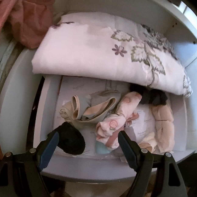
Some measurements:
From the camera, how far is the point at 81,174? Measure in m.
Depth: 0.113 m.
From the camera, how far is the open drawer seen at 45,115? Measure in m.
Depth: 0.166 m.
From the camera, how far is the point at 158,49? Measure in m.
Depth: 0.183 m.
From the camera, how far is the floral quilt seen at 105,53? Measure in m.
Depth: 0.155 m.
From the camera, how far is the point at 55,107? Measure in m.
Depth: 0.223 m.
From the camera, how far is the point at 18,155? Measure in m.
Depth: 0.048 m.
